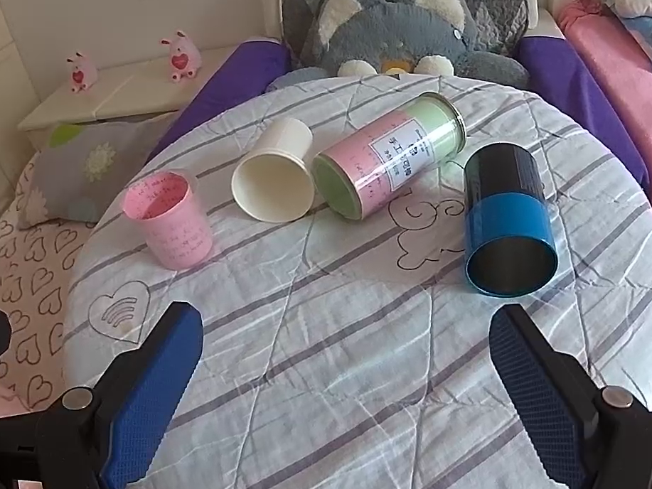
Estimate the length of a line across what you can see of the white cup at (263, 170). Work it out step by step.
True size ≈ 6.7 cm
Opposite edges: (233, 172), (309, 168)
Apparent size = √((309 - 233)² + (172 - 168)²) = 76 px
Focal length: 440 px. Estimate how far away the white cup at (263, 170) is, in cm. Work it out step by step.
Depth = focal length · true size / apparent size = 440 · 6.7 / 76 = 38.8 cm
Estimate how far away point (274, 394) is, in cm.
26.6
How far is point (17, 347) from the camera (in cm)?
81.0
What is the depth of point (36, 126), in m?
1.35
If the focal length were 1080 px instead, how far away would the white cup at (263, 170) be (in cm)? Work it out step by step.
Depth = focal length · true size / apparent size = 1080 · 6.7 / 76 = 95.2 cm
